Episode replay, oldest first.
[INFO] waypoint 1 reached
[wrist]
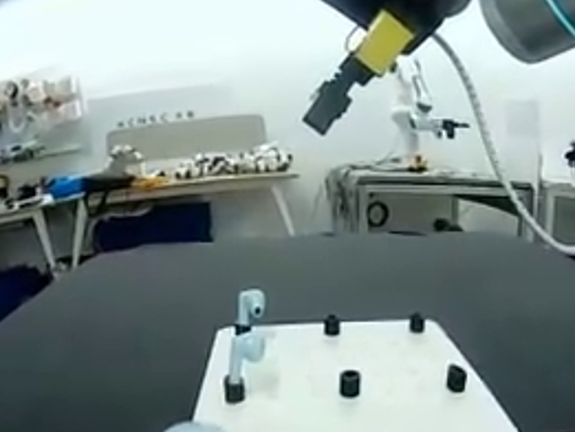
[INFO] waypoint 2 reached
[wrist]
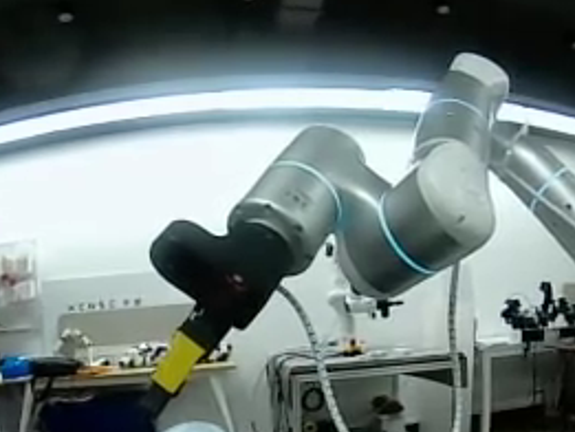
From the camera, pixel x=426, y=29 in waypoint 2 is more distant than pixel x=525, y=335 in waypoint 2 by 643 millimeters.
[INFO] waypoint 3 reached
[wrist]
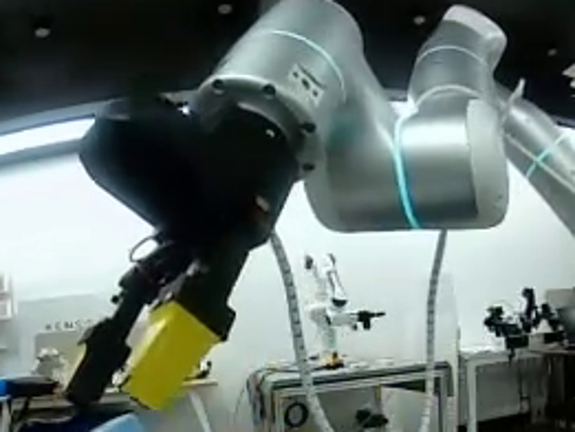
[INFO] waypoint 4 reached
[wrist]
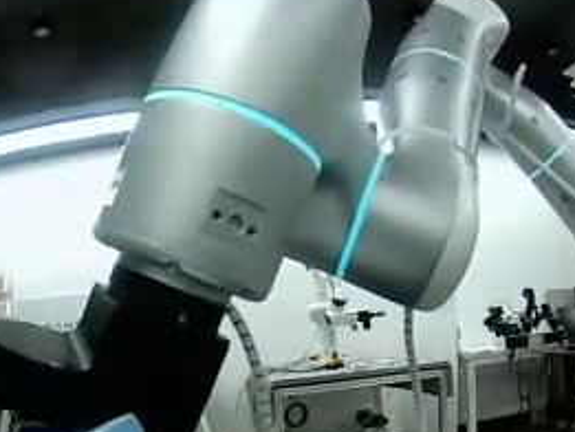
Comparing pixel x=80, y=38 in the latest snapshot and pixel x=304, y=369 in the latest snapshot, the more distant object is pixel x=80, y=38 in the latest snapshot.
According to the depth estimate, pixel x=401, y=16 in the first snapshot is 279 millimeters from the camera.
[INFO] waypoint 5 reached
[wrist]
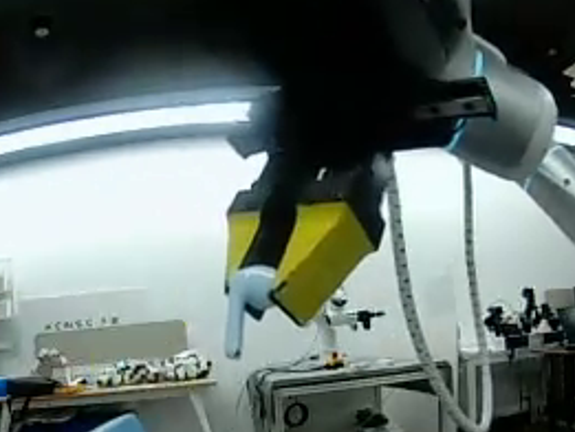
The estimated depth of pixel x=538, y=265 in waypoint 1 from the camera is 532 millimeters.
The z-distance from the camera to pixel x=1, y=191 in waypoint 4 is 3074 millimeters.
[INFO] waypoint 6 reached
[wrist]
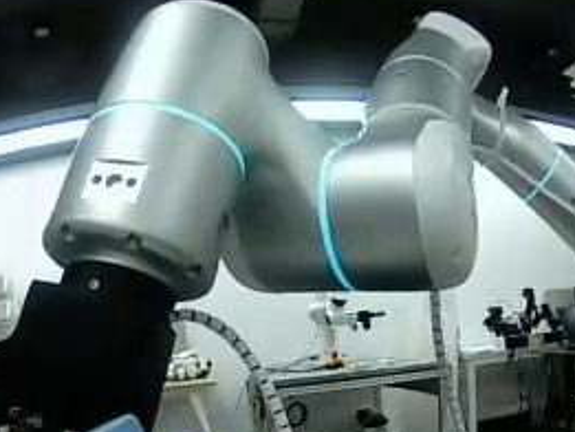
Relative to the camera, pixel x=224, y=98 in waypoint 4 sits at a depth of 202 millimeters.
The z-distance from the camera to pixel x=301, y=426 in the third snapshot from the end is 2561 millimeters.
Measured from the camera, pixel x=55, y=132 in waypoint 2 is 3288 millimeters away.
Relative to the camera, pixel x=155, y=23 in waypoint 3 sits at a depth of 3134 millimeters.
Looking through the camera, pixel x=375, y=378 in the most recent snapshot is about 2211 millimeters away.
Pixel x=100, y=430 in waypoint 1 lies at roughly 209 millimeters from the camera.
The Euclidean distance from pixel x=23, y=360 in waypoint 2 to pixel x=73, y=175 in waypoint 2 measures 1462 millimeters.
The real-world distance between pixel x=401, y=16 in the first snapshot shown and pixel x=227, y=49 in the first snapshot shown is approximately 2972 millimeters.
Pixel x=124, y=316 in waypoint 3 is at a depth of 262 millimeters.
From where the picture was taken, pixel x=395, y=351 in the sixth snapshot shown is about 3088 millimeters away.
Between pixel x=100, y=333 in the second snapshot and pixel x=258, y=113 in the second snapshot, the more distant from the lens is pixel x=258, y=113 in the second snapshot.
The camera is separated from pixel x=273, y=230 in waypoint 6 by 294 millimeters.
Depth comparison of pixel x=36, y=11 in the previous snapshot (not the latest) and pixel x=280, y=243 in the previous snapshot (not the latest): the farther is pixel x=36, y=11 in the previous snapshot (not the latest).
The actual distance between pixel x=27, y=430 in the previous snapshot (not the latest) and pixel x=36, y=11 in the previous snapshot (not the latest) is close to 2784 millimeters.
